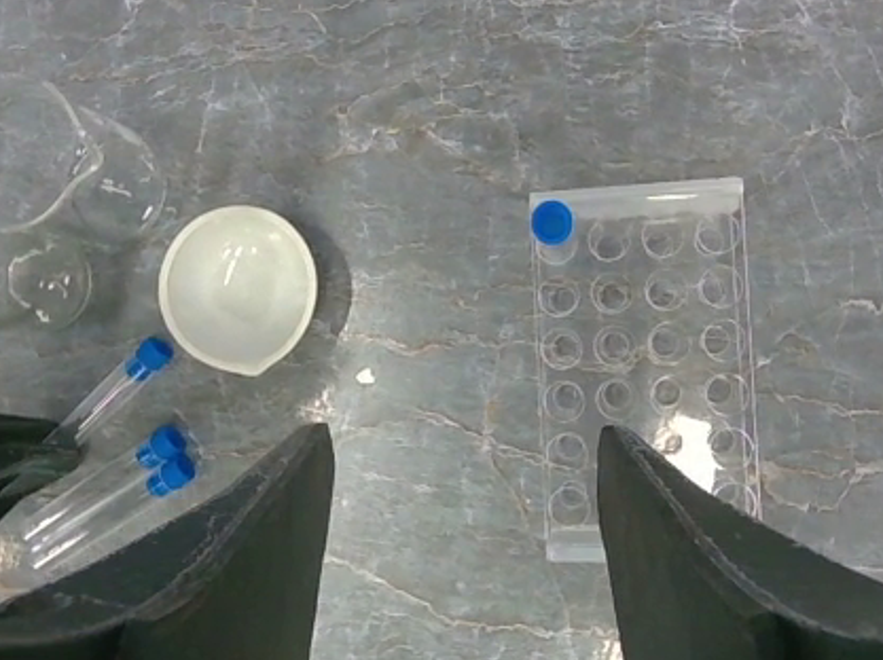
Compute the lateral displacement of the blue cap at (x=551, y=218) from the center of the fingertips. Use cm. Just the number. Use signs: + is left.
-2.5

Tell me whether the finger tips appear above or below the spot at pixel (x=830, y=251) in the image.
below

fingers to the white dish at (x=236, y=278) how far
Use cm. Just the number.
21.2

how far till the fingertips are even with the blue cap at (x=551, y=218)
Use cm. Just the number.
10.2

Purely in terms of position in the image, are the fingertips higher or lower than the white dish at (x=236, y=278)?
lower

